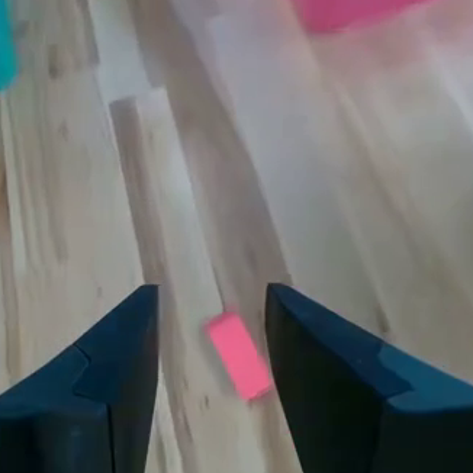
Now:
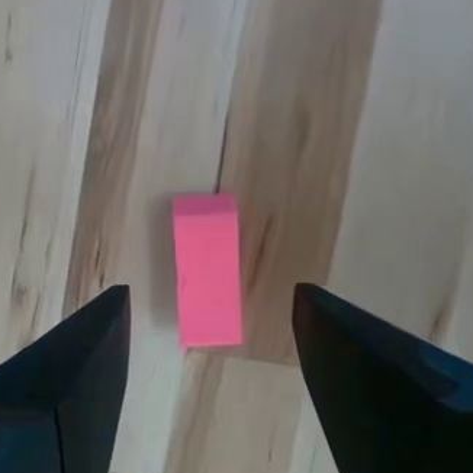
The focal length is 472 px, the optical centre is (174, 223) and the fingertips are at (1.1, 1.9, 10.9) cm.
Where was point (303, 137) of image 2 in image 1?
[255, 262]
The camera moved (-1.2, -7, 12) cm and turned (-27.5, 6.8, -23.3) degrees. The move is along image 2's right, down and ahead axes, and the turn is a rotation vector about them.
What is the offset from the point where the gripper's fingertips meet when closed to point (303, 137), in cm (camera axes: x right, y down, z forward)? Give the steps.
In image 1: (255, 262)
Lens distortion: small
Without the rotation = (255, 262) rotated by (27.5, -6.8, 23.3) degrees = (227, 53)
Shift in y = 53 - 137 = -84 px
Pixels from centre = 53 - 223 = -170 px
Depth = (focal length * move down - pixels from centre * move ahead) / shift = (472 * (-7) - (-170) * 12) / (-84) = (-3304 - (-2040)) / (-84) = -1264 / (-84) = 15.0 cm
Right of the camera = (x - centre x) * depth / focal length = (303 - 174) * 15.0 / 472 = 4.1 cm
Down from the camera = (y - centre y) * depth / focal length = (137 - 223) * 15.0 / 472 = -2.7 cm
From the fingertips = (right, down, depth) - fingertips = (4.1, -2.7, 15.0) - (1.1, 1.9, 10.9) = (3.0, -4.6, 4.1) cm
Is that point where the fingertips would close? no
